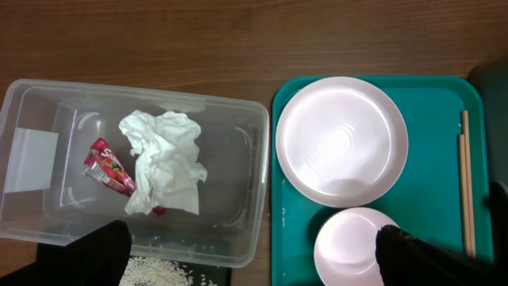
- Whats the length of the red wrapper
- 7.2 cm.
